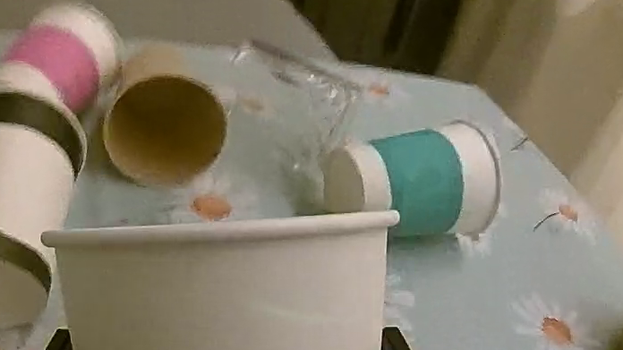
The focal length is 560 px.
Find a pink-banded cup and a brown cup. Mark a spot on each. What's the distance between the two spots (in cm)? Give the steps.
Pink-banded cup: pixel (59, 59), depth ~ 31.4 cm
Brown cup: pixel (166, 131), depth ~ 33.0 cm
Offset across the image ~ 7.8 cm
Depth offset = 33.0 - 31.4 = 1.6 cm
Straight-line distance = sqrt(offset across the image**2 + depth offset**2) = sqrt(7.8**2 + 1.6**2) = 8.0 cm
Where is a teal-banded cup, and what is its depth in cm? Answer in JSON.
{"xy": [417, 180], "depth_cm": 29.4}
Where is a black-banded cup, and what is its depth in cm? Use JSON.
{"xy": [1, 220], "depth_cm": 20.2}
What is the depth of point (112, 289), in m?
0.086
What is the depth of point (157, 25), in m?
0.649
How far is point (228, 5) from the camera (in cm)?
75.6
